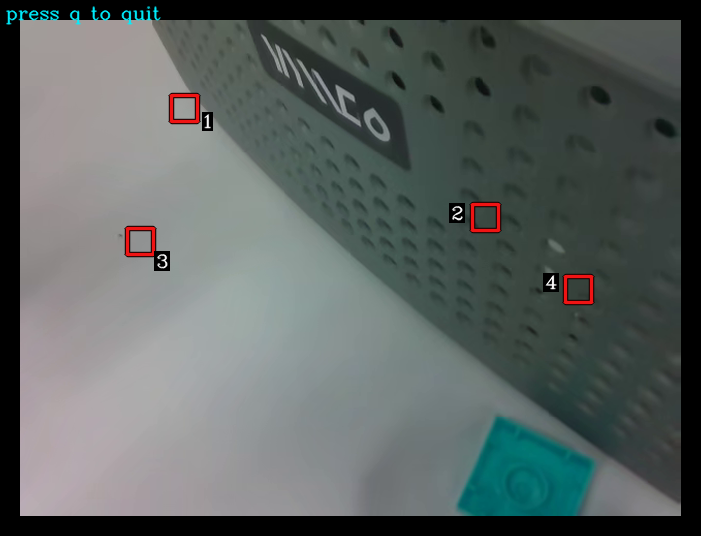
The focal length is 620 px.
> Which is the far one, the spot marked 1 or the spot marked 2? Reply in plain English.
Seen from the camera, of the spot marked 1 and the spot marked 2 the further one is the spot marked 1.
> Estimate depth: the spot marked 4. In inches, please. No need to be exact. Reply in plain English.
Seen from the camera, the spot marked 4 lies at a depth of 5 inches.
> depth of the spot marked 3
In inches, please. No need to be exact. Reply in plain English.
The image puts the spot marked 3 at a depth of 10 inches.
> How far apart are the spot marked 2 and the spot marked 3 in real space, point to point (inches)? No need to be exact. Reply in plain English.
Measured point to point, the spot marked 2 and the spot marked 3 are 7 inches apart.
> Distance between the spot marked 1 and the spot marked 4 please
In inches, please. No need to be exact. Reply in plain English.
The distance separating the spot marked 1 and the spot marked 4 is roughly 9 inches.
